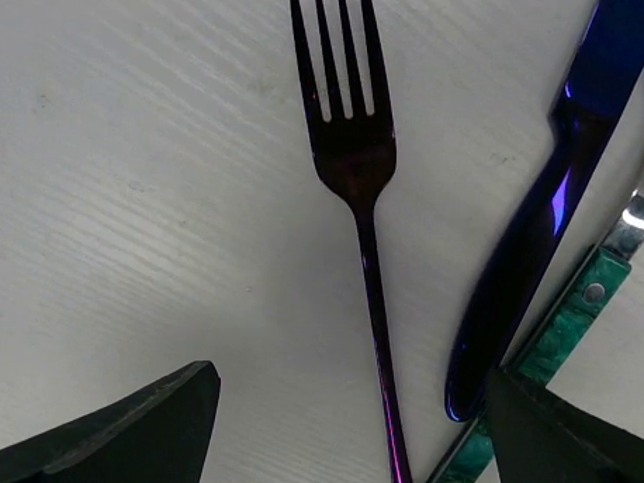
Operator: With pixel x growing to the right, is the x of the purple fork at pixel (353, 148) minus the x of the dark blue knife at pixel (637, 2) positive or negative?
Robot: negative
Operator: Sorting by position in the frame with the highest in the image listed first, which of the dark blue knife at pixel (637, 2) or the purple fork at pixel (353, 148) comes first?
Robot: the dark blue knife
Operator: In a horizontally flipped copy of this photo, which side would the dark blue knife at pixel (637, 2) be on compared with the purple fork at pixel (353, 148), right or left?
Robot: left
